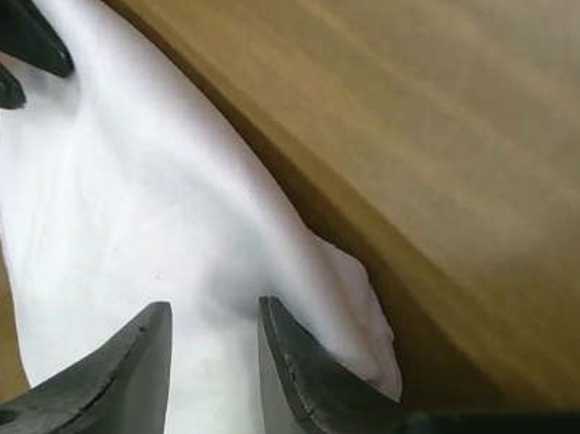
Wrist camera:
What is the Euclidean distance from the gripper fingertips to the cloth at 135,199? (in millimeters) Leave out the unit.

62

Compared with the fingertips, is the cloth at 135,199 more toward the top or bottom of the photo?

top

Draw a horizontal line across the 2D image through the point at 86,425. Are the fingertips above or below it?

above

